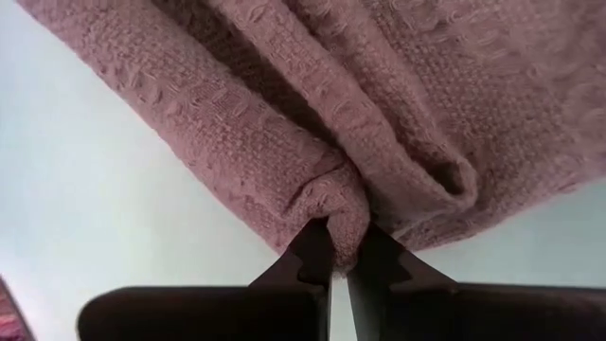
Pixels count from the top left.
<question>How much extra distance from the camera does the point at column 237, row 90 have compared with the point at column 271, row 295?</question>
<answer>around 6.1 cm</answer>
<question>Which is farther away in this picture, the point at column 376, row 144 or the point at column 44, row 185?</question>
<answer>the point at column 44, row 185</answer>
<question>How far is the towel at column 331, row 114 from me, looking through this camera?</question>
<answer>around 9.3 cm</answer>
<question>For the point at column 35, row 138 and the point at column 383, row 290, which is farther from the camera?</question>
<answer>the point at column 35, row 138</answer>
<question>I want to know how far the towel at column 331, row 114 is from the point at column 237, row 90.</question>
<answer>around 3.1 cm</answer>
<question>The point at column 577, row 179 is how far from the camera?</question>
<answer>around 8.7 cm</answer>
